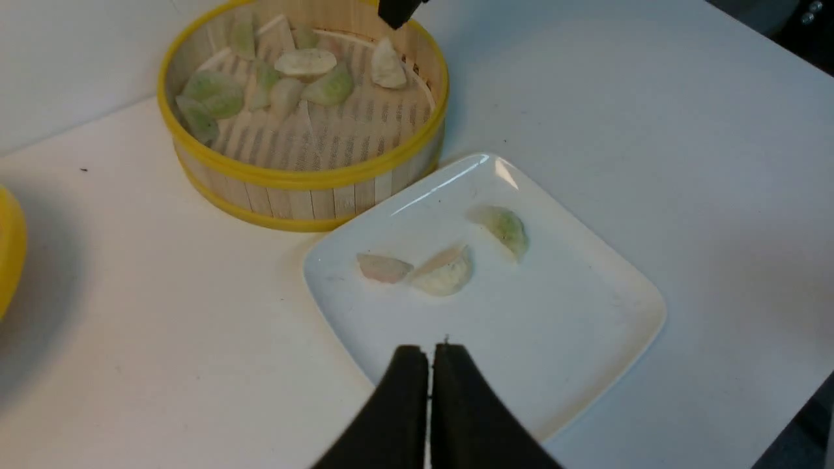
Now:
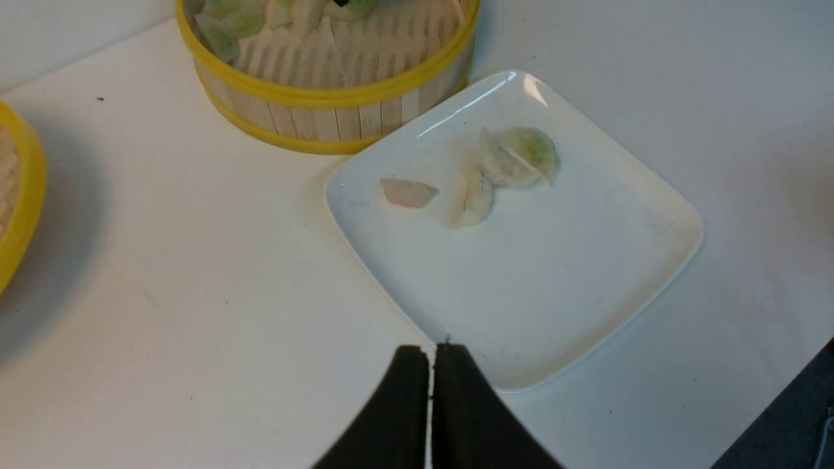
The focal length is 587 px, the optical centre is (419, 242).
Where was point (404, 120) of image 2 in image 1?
[377, 199]
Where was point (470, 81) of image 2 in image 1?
[441, 163]
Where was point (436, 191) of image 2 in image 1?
[410, 267]
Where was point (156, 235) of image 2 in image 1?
[126, 313]
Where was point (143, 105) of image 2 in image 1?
[119, 183]
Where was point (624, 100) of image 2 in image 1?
[588, 181]
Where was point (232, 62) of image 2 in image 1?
[210, 143]
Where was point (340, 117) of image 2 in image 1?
[316, 196]
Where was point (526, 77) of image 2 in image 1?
[498, 160]
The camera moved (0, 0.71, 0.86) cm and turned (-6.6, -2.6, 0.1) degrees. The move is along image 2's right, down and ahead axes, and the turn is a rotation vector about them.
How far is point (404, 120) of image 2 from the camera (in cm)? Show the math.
Match in image 1: (377, 199)
Lens distortion: small
Corrected for the turn = (377, 199) rotated by (6.6, 2.6, -0.1) degrees = (403, 130)
Shift in y = 130 - 120 = 10 px
Pixels from centre = 130 - 242 = -112 px
Depth = (focal length * move down - pixels from centre * move ahead) / shift = (587 * 0.71 - (-112) * 0.86) / 10 = (416.77 - (-96.32)) / 10 = 513.09 / 10 = 51.3 cm
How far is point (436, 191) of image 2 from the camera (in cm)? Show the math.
Match in image 1: (410, 267)
Lens distortion: small
Corrected for the turn = (410, 267) rotated by (6.6, 2.6, -0.1) degrees = (437, 199)
Shift in y = 199 - 191 = 8 px, too small to triangulate
Estimated depth: about 49.2 cm
